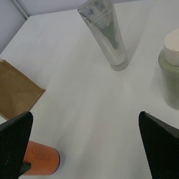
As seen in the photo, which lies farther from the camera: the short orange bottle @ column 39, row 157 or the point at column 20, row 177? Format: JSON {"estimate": "point at column 20, row 177"}
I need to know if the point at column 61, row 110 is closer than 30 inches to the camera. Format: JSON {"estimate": true}
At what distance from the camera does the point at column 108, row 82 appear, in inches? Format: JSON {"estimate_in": 18.4}
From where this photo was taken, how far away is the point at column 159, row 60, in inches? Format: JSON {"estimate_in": 11.7}
